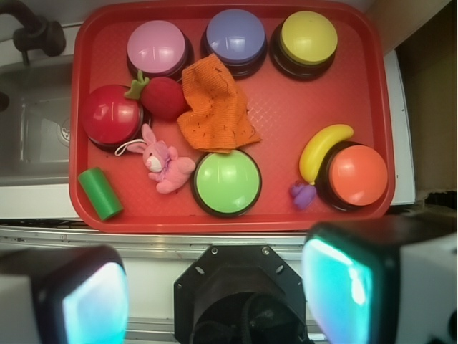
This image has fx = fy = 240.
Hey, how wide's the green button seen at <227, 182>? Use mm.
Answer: I'd estimate 79 mm.
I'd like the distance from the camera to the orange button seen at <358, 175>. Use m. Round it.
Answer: I'd estimate 0.26 m.
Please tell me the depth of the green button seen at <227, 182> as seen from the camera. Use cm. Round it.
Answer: 26 cm, roughly.
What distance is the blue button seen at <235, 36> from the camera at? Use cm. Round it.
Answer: 27 cm, roughly.
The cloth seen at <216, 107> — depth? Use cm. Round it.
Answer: Around 25 cm.
